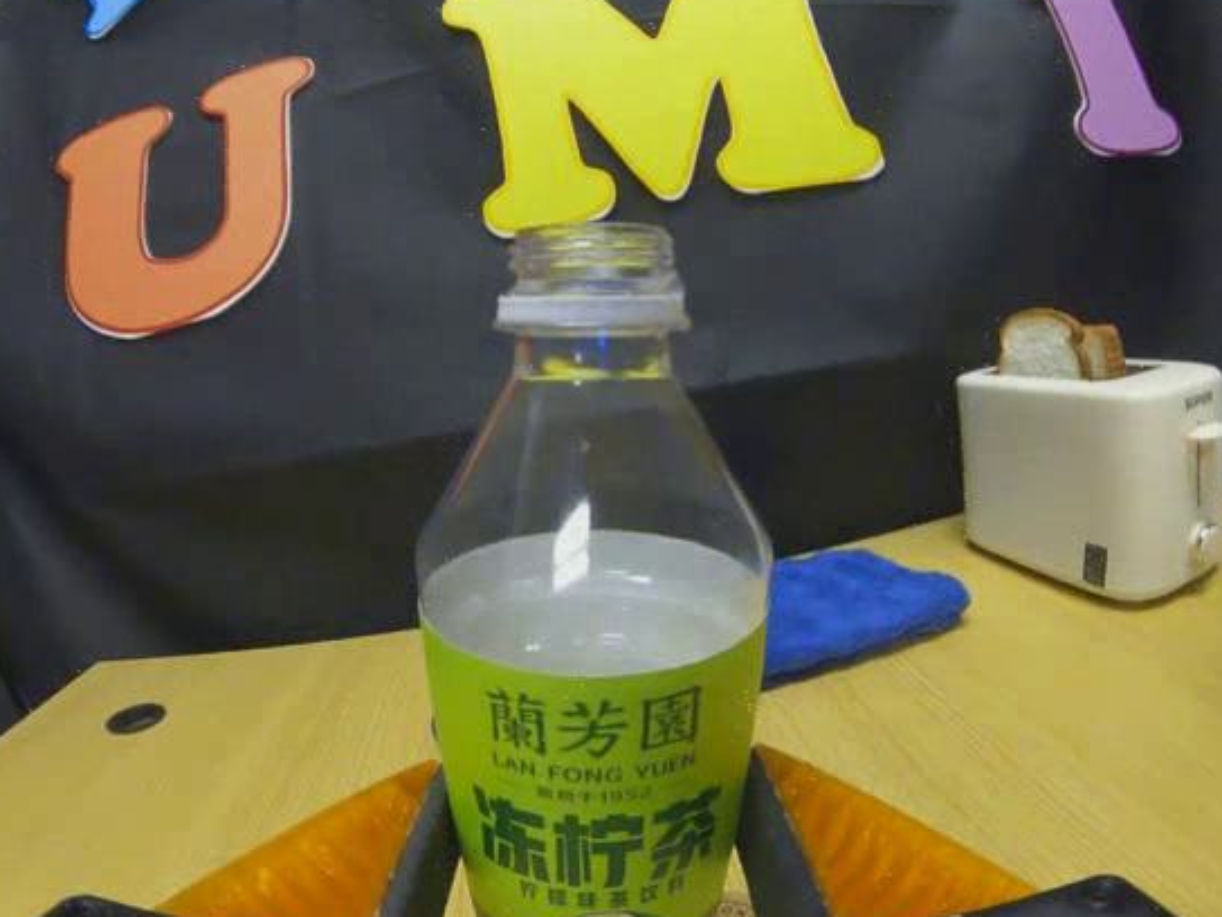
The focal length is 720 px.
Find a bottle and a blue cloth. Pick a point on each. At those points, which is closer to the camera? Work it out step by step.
Bottle: at (591, 547), depth ≈ 10.3 cm
Blue cloth: at (850, 603), depth ≈ 41.9 cm
Depths: 10.3 < 41.9
Closer to the camera: bottle
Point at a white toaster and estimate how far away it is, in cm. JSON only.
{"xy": [1090, 450], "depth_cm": 36.5}
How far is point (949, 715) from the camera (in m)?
0.306
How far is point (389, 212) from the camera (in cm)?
55.1
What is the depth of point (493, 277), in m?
0.551
